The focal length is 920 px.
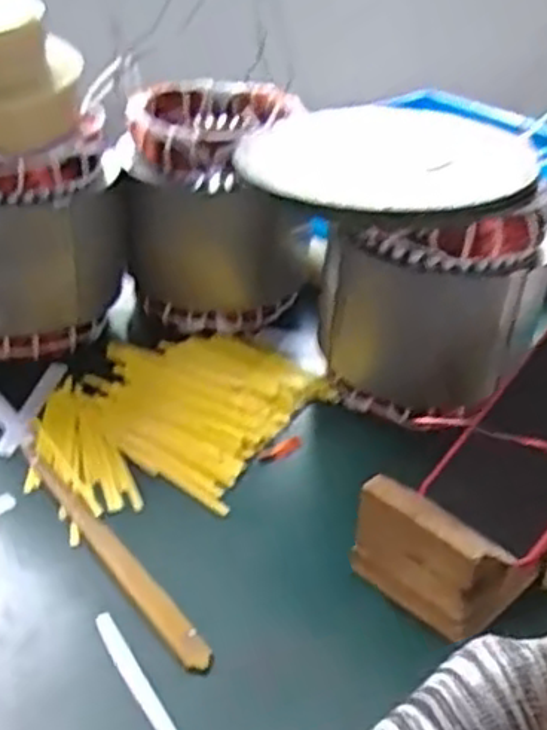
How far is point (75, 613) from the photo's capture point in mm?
502

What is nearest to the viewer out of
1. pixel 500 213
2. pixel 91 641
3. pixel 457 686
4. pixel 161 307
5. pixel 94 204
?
pixel 457 686

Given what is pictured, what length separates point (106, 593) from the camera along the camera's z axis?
51.3 centimetres

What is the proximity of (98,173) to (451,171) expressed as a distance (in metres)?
0.26

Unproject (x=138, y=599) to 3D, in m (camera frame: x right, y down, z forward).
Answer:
(-0.075, 0.131, 0.504)

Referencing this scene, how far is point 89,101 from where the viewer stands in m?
0.69

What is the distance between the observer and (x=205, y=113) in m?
0.78

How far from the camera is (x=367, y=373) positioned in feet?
2.16

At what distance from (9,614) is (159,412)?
18.7 cm

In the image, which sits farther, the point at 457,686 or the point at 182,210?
the point at 182,210

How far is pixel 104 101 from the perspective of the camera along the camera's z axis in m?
0.70

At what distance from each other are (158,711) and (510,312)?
337 mm

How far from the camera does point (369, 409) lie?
662mm

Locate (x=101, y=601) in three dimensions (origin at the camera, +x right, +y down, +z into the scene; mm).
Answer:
(-97, 133, 510)

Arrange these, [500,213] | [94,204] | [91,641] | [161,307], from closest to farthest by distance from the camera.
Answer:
[91,641] → [500,213] → [94,204] → [161,307]

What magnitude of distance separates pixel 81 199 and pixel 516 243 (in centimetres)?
30.4

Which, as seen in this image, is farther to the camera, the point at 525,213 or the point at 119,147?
the point at 119,147

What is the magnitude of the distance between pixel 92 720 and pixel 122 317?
39.0cm

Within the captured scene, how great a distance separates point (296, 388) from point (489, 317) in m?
0.16

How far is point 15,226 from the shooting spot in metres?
0.65

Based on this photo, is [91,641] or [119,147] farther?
[119,147]

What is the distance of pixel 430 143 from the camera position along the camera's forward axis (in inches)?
27.19

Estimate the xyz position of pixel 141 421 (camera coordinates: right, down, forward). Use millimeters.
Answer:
(-91, 40, 633)
